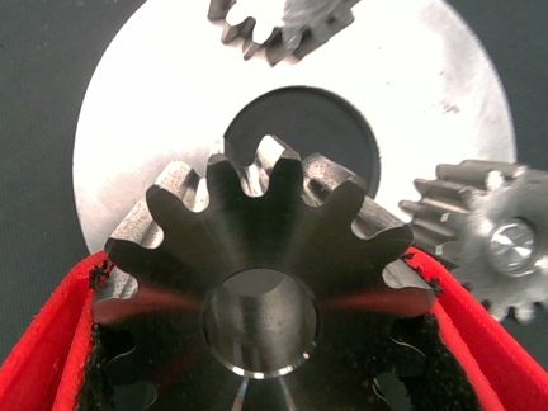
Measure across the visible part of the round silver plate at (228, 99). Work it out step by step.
Physical size ≈ 12.9 cm
Edges: (80, 116), (493, 71)
Size in the image = √((493 − 80)² + (116 − 71)²) = 415 px
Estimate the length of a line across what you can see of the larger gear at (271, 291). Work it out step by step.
Physical size ≈ 4.8 cm
Edges: (103, 291), (430, 291)
Size in the image = 430 − 103 = 327 px
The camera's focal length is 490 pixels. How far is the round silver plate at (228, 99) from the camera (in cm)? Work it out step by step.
Depth = focal length × physical size ÷ size in the image = 490 × 12.9 ÷ 415 = 15.2 cm
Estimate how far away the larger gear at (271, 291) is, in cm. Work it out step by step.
Depth = focal length × physical size ÷ size in the image = 490 × 4.8 ÷ 327 = 7.2 cm
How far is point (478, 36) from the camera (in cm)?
15.5
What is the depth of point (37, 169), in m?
0.150
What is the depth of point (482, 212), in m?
0.126
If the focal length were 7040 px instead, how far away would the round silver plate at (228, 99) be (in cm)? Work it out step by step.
Depth = focal length × physical size ÷ size in the image = 7040 × 12.9 ÷ 415 = 218.8 cm
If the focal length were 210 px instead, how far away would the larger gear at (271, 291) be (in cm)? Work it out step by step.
Depth = focal length × physical size ÷ size in the image = 210 × 4.8 ÷ 327 = 3.1 cm
